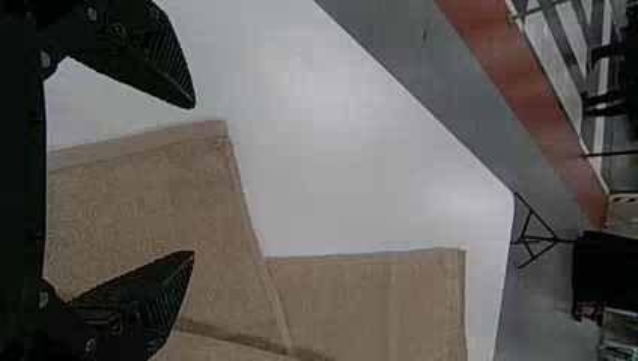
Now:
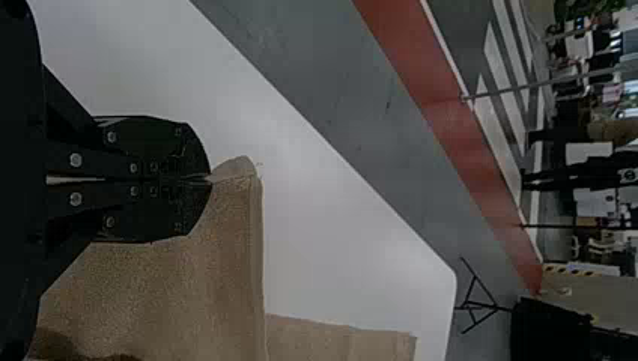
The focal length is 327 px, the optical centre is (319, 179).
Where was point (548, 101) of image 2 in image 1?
[616, 8]
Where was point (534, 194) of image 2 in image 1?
[599, 120]
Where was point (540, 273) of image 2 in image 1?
[606, 205]
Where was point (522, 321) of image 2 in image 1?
[586, 254]
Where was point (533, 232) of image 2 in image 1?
[597, 161]
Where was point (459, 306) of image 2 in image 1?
[515, 240]
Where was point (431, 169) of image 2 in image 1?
[477, 101]
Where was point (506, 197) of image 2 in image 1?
[565, 126]
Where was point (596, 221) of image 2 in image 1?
out of view
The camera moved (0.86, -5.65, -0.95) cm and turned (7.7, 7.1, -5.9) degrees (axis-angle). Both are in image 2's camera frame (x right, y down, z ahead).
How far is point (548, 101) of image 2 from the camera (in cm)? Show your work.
Same point in image 1: (616, 8)
Lens distortion: small
With the camera's turn undone = (616, 8) rotated by (-7.7, -7.1, 5.9) degrees = (549, 98)
Parallax in y = 98 - 101 = -3 px, too small to triangulate
Depth ≈ 716.3 cm
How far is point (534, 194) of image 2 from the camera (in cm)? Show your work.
Same point in image 1: (599, 120)
Lens distortion: small
With the camera's turn undone = (599, 120) rotated by (-7.7, -7.1, 5.9) degrees = (535, 192)
Parallax in y = 192 - 194 = -2 px, too small to triangulate
Depth ≈ 577.7 cm
